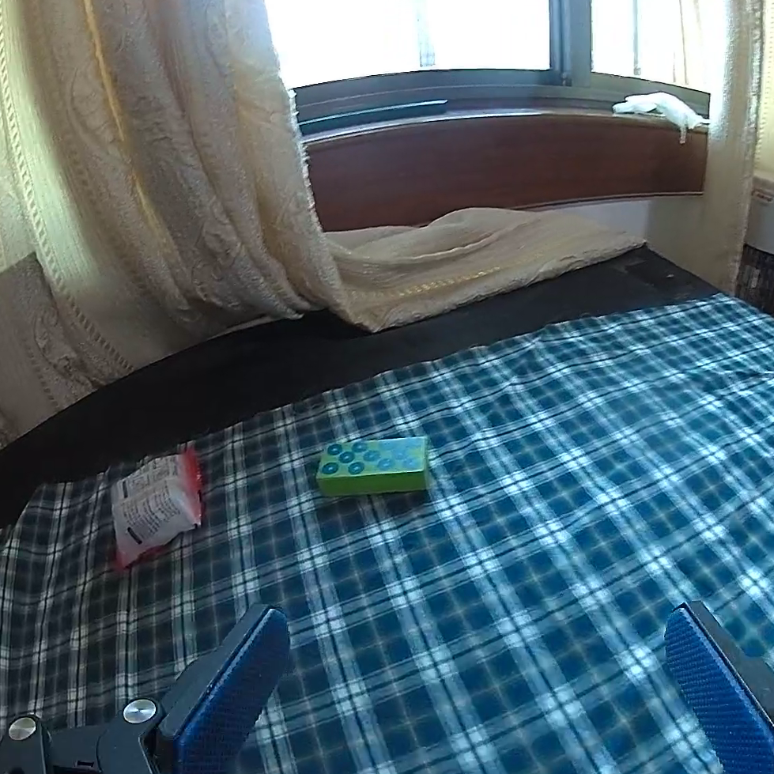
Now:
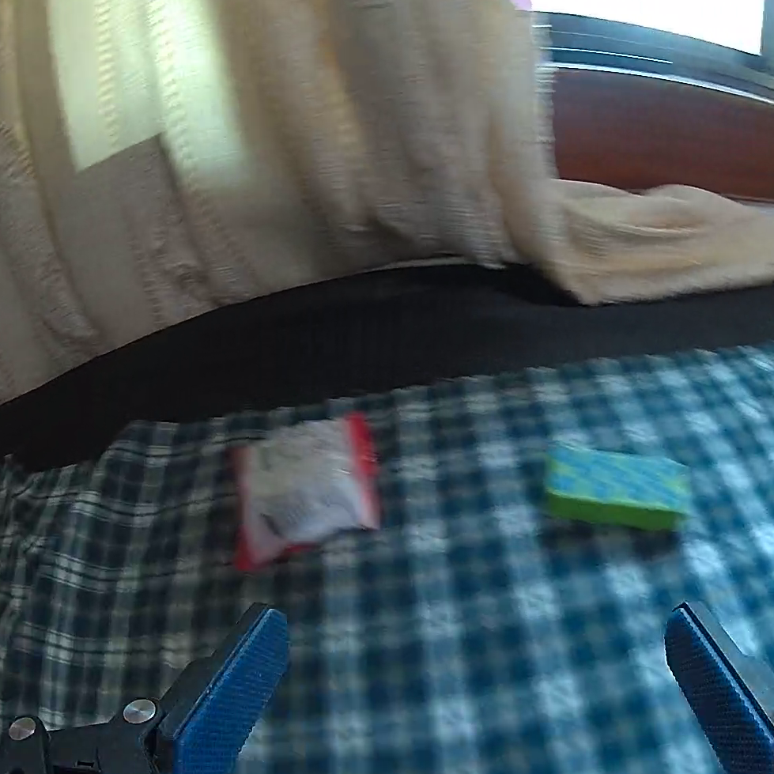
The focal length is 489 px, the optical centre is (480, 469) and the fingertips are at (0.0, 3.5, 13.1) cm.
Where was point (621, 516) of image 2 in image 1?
[376, 485]
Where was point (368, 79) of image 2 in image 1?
[165, 194]
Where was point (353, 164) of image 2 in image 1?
[168, 260]
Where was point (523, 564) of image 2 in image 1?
[305, 534]
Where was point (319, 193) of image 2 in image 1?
[151, 285]
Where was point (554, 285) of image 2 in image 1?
[347, 321]
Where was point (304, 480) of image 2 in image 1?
[151, 499]
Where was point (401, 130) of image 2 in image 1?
[195, 228]
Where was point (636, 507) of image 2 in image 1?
[382, 475]
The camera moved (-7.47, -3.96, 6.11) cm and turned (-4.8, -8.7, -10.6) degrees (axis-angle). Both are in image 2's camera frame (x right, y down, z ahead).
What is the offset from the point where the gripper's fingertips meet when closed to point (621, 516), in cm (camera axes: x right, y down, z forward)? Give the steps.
Same point in image 1: (376, 485)
Lens distortion: small
Corrected for the turn = (376, 485) rotated by (4.8, 8.7, 10.6) degrees = (454, 432)
Parallax in x = 454 - 621 = -167 px
Pixels from centre = 454 - 480 = -26 px
Depth = (focal length × move right - pixels from centre × move ahead) / parallax = (489 × (-7.47) - (-26) × 6.11) / (-167) = (-3652.83 - (-158.86)) / (-167) = -3493.97 / (-167) = 20.9 cm
Right of the camera ≈ 6.3 cm
Down from the camera ≈ 2.1 cm
Offset = (right, down, depth) - fingertips = (6.3, 2.1, 20.9) - (0.0, 3.5, 13.1) = (6.3, -1.4, 7.8) cm
If I closed now, would that point be between the fingertips? no
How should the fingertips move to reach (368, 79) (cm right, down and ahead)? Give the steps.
Same point in image 1: (165, 194)
Lens distortion: too large to triangulate
Estimated depth ≈ 17.4 cm
Right of the camera ≈ -5.4 cm
Down from the camera ≈ -18.7 cm
Offset = (right, down, depth) - fingertips = (-5.4, -18.7, 17.4) - (0.0, 3.5, 13.1) = (-5.4, -22.2, 4.3) cm
If I closed now, would that point be between the fingertips? no
